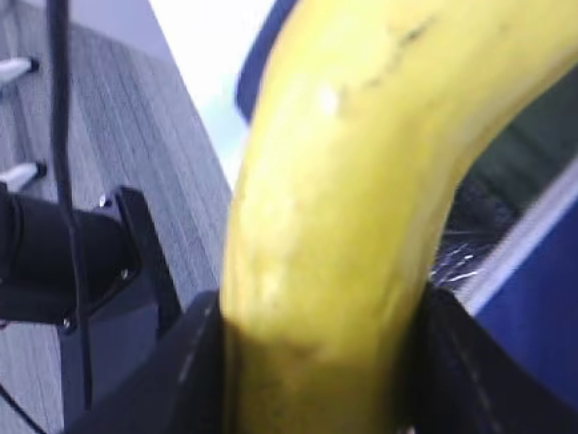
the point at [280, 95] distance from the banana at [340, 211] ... 1.8 cm
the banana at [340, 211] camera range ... 8.7 cm
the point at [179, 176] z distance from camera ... 171.4 cm
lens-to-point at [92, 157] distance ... 196.6 cm
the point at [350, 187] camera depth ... 8.6 cm
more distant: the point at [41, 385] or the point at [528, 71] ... the point at [41, 385]
